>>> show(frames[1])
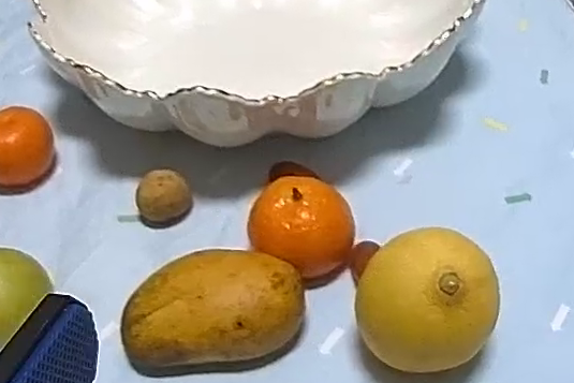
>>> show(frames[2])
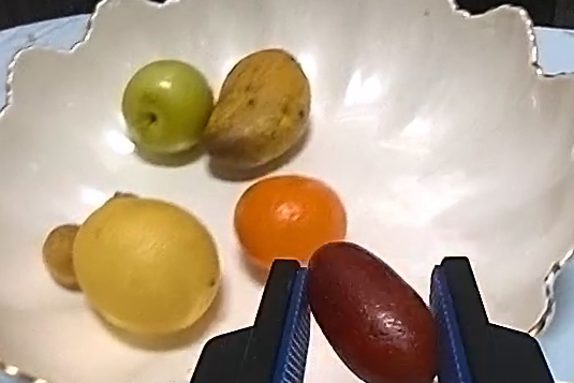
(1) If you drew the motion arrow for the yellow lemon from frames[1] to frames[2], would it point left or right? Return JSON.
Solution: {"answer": "left"}
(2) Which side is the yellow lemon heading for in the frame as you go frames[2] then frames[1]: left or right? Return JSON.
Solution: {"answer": "right"}
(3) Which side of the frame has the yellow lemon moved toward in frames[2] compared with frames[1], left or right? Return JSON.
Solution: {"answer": "left"}
